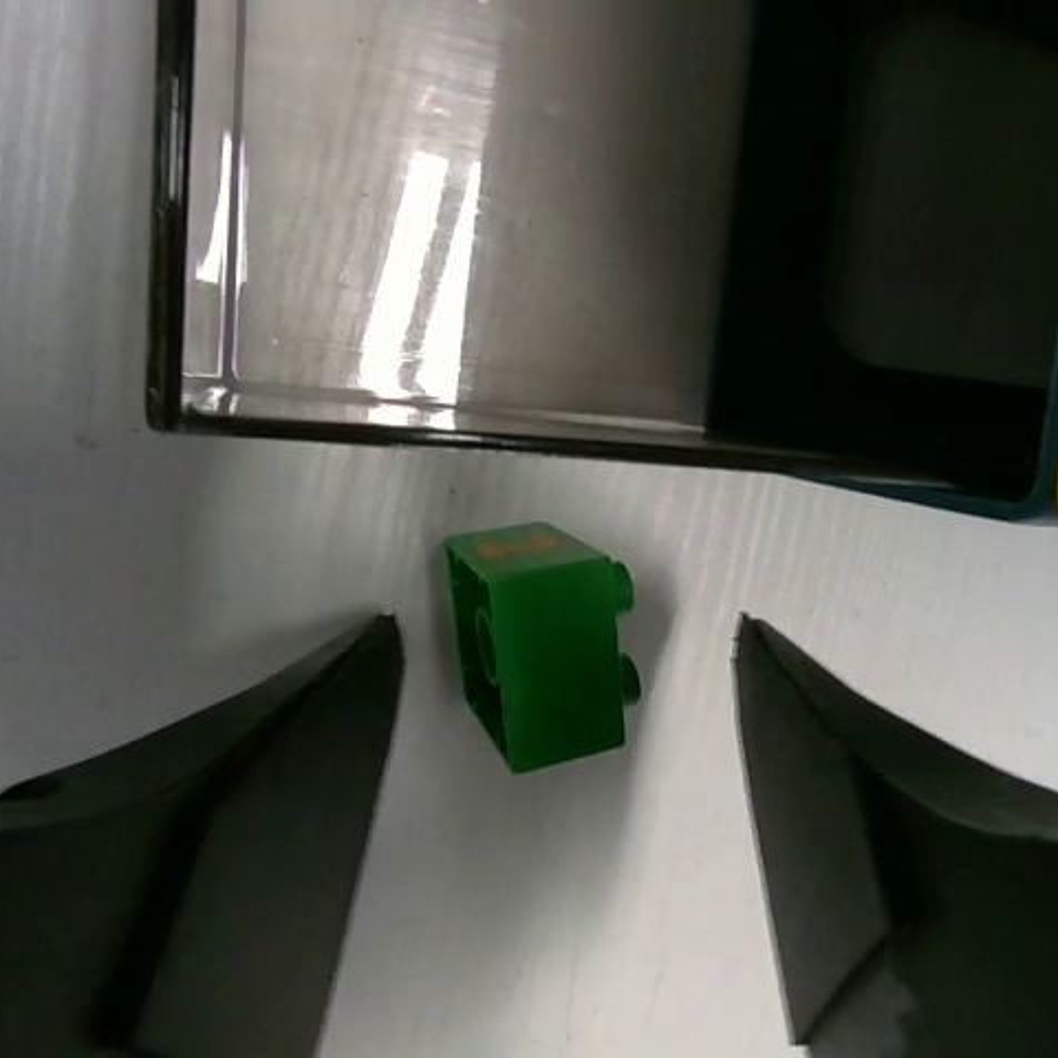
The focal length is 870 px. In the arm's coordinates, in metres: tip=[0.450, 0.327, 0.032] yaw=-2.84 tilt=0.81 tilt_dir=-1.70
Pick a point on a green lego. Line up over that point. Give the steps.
Green lego: at (541, 596)
Going straight down, the gripper lands at: (565, 637)
Gap right in the picture ≈ -0.011 m
Gap up in the picture ≈ 0.012 m
Picture right, in the arm's axes = (cos(yaw), sin(yaw)) = (cos(-2.84), sin(-2.84)) = (-0.955, -0.297)
Picture up, in the arm's axes = (-sin(yaw), cos(yaw)) = (0.297, -0.955)
Move = gap right × picture right + gap up × picture up = -0.011 × (-0.955, -0.297) + 0.012 × (0.297, -0.955) = (0.014, -0.008) m
Goal = tip + move = (0.450, 0.327) + (0.014, -0.008) = (0.464, 0.319) m
Length of the move = √(0.014² + (-0.008)²) = 0.016 m
Lined up to begin with (within 0.02 m)? 0.016 < 0.02, so yes
